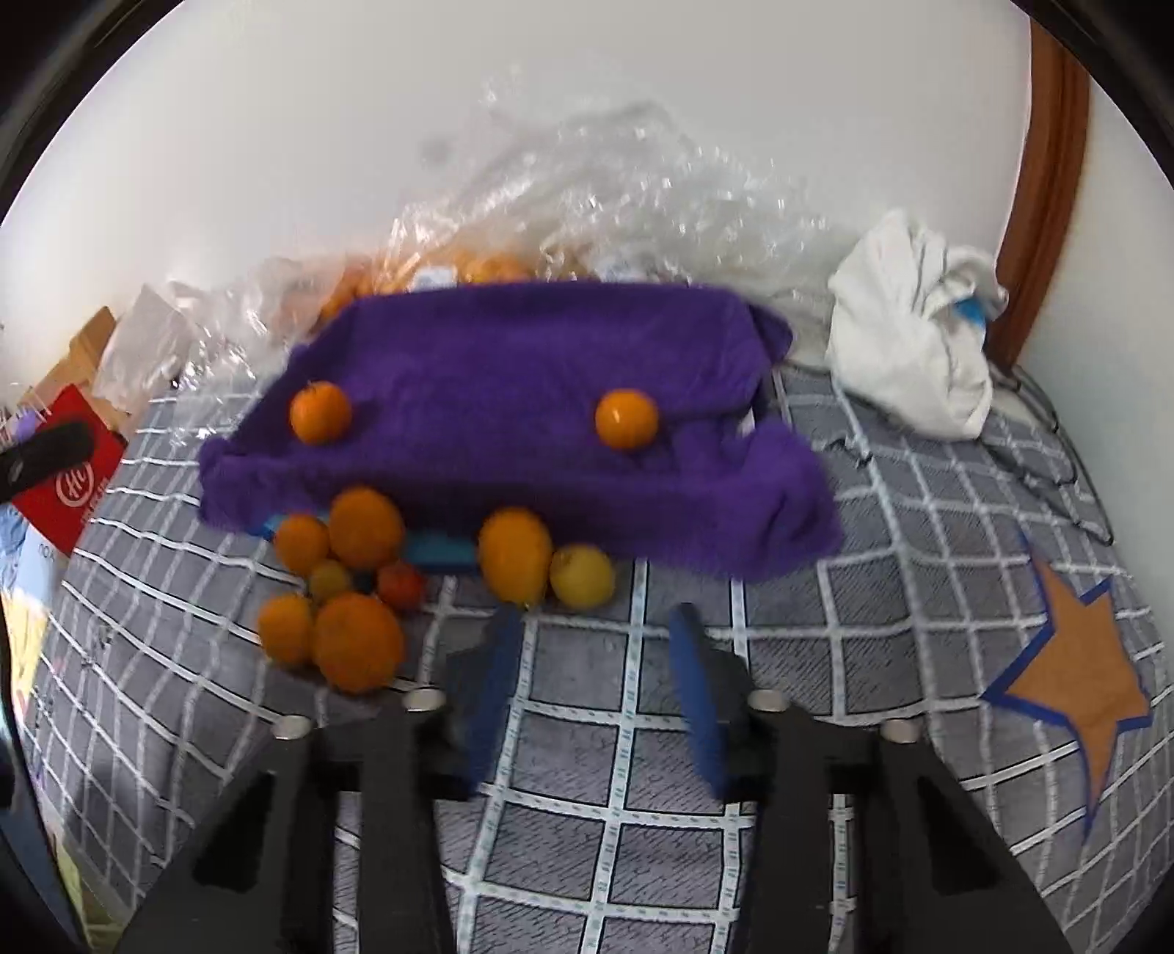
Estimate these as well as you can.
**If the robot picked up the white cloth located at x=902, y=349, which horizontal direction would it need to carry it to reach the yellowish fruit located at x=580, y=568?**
Left

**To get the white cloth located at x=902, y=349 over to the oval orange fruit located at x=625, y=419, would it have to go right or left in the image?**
Left

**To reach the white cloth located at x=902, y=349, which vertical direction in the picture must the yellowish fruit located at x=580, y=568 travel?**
Up

